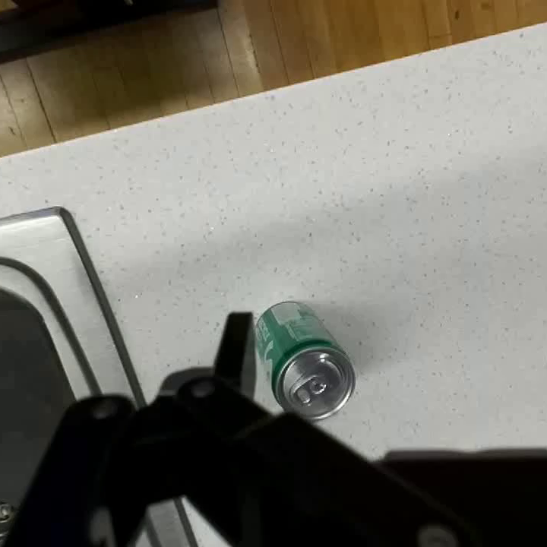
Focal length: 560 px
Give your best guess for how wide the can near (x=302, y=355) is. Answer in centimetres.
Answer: About 5 centimetres across.
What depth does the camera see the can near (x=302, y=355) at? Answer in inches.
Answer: Estimated at 14 inches.
